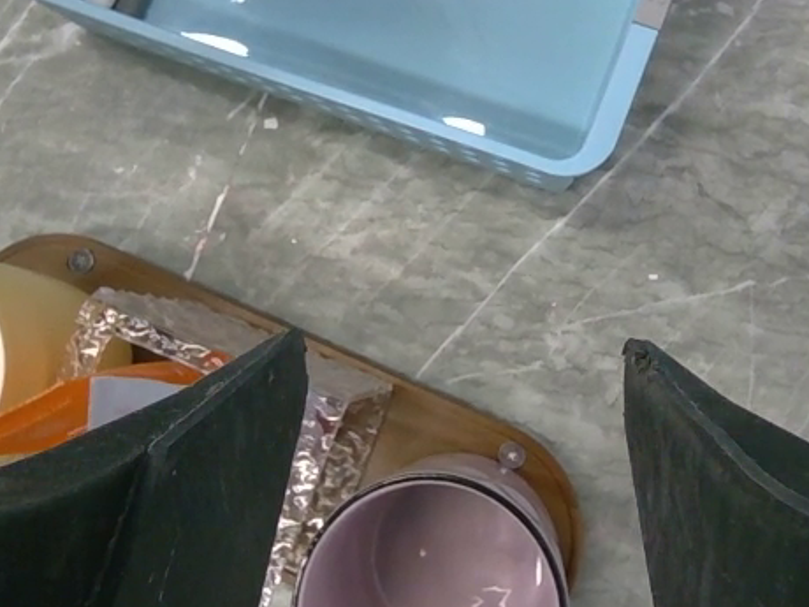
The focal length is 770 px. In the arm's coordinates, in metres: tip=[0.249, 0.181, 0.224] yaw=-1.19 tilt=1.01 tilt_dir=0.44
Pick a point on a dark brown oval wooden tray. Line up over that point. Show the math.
Dark brown oval wooden tray: pixel (435, 426)
Where the gripper would land: (522, 357)
Offset right in the image ≈ -0.037 m
Offset up in the image ≈ -0.030 m
Image right, in the arm's axes = (cos(yaw), sin(yaw)) = (cos(-1.19), sin(-1.19)) = (0.372, -0.928)
Image up, in the arm's axes = (-sin(yaw), cos(yaw)) = (0.928, 0.372)
Move = offset right * image right + offset up * image up = -0.037 * (0.372, -0.928) + (-0.030) * (0.928, 0.372) = (-0.042, 0.023) m
Goal = tip + move = (0.249, 0.181) + (-0.042, 0.023) = (0.207, 0.204) m
Length of the move = sqrt((-0.042)^2 + 0.023^2) = 0.048 m
Already lined up (within 0.02 m)? 0.048 >= 0.02, so no
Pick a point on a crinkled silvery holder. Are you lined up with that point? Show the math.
Crinkled silvery holder: pixel (176, 329)
Where the gripper would land: (522, 357)
Offset right in the image ≈ -0.115 m
Offset up in the image ≈ 0.009 m
Image right, in the arm's axes = (cos(yaw), sin(yaw)) = (cos(-1.19), sin(-1.19)) = (0.372, -0.928)
Image up, in the arm's axes = (-sin(yaw), cos(yaw)) = (0.928, 0.372)
Move = offset right * image right + offset up * image up = -0.115 * (0.372, -0.928) + 0.009 * (0.928, 0.372) = (-0.034, 0.110) m
Goal = tip + move = (0.249, 0.181) + (-0.034, 0.110) = (0.215, 0.291) m
Length of the move = sqrt((-0.034)^2 + 0.110^2) = 0.115 m
Lined up (within 0.02 m)? 0.115 >= 0.02, so no
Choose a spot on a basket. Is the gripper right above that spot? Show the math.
Basket: pixel (451, 14)
Where the gripper would land: (522, 357)
Offset right in the image ≈ -0.034 m
Offset up in the image ≈ 0.169 m
Image right, in the arm's axes = (cos(yaw), sin(yaw)) = (cos(-1.19), sin(-1.19)) = (0.372, -0.928)
Image up, in the arm's axes = (-sin(yaw), cos(yaw)) = (0.928, 0.372)
Move = offset right * image right + offset up * image up = -0.034 * (0.372, -0.928) + 0.169 * (0.928, 0.372) = (0.144, 0.094) m
Goal = tip + move = (0.249, 0.181) + (0.144, 0.094) = (0.393, 0.275) m
Length of the move = sqrt(0.144^2 + 0.094^2) = 0.172 m
Lined up (within 0.02 m)? 0.172 >= 0.02, so no
